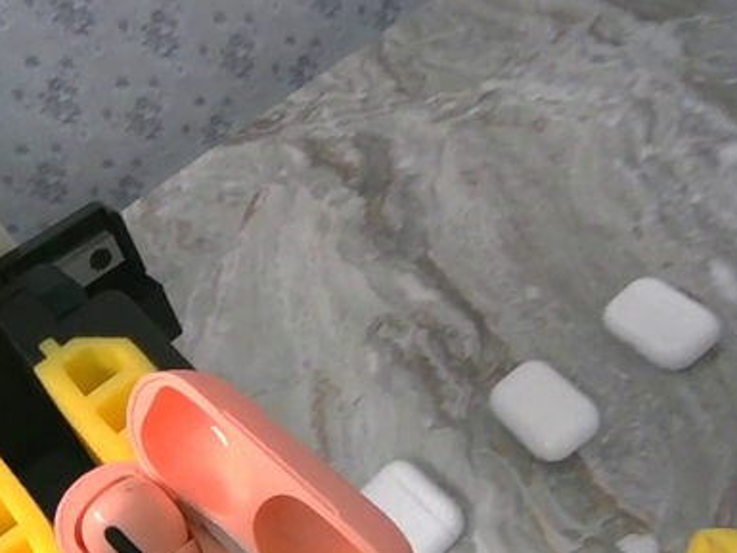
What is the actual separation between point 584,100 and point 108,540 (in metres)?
0.570

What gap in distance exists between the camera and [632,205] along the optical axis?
0.530m

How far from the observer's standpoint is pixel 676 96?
1.914 feet

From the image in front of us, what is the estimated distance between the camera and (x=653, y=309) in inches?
17.86

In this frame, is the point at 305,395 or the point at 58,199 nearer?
the point at 305,395

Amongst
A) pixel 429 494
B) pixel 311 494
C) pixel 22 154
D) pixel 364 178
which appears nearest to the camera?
pixel 311 494

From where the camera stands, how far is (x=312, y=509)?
113mm

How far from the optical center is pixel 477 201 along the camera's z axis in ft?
1.889

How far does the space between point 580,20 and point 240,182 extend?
0.335 meters

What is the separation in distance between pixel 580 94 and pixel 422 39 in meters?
0.187

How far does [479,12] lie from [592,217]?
0.972 feet

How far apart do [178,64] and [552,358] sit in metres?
0.476

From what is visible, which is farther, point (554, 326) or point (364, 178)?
point (364, 178)

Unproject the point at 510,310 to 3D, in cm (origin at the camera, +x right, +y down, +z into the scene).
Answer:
(9.3, 2.3, 50.4)

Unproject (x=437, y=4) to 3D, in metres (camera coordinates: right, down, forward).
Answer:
(0.068, -0.273, 0.763)

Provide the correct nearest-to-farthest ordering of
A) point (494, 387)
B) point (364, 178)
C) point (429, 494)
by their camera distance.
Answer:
1. point (429, 494)
2. point (494, 387)
3. point (364, 178)

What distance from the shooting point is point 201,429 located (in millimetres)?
125

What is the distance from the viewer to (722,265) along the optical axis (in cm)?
48.0

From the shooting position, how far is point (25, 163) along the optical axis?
2.279 ft

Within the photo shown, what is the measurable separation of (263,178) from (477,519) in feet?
1.214

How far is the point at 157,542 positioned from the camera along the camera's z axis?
11.6 cm

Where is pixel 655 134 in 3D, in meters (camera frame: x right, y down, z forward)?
(0.209, -0.104, 0.566)
